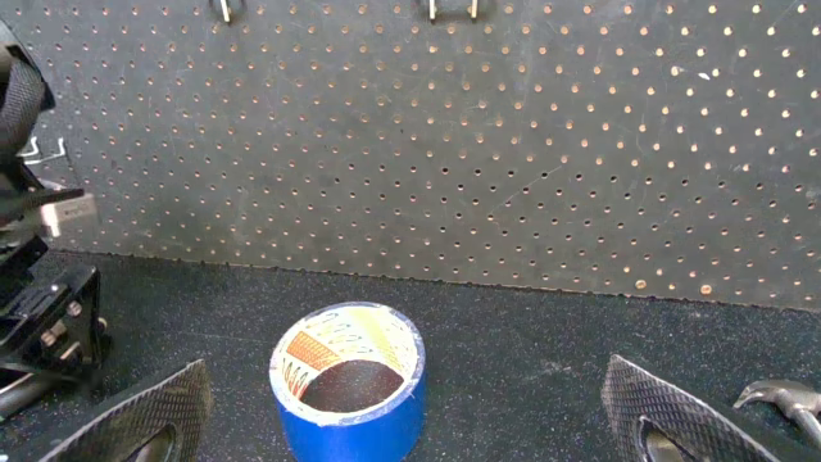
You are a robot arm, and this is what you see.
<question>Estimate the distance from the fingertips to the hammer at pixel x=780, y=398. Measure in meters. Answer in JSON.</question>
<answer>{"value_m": 0.291}</answer>
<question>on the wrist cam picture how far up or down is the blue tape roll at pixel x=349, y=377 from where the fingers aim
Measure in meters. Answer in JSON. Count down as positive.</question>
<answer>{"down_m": 0.150}</answer>
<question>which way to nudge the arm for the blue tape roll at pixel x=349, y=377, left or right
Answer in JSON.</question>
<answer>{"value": "left"}</answer>
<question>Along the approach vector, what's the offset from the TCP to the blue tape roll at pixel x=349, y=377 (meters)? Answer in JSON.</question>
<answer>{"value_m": 0.134}</answer>
